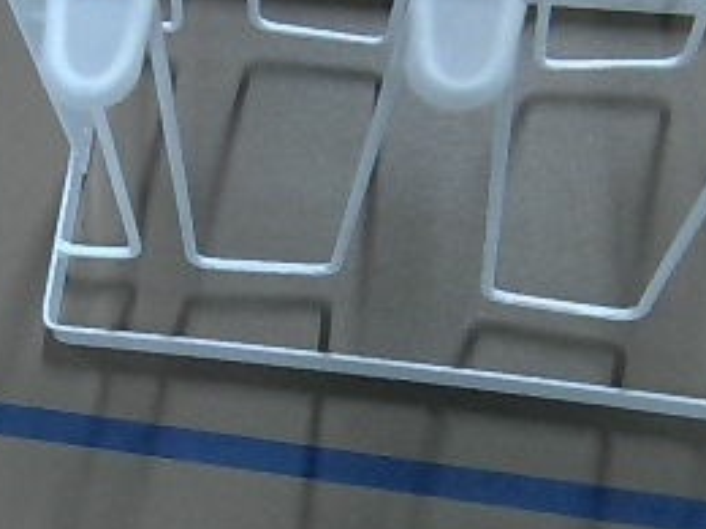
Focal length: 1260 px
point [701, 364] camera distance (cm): 38
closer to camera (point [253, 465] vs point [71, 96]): point [71, 96]
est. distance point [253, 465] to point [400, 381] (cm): 5
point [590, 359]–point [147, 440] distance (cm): 13
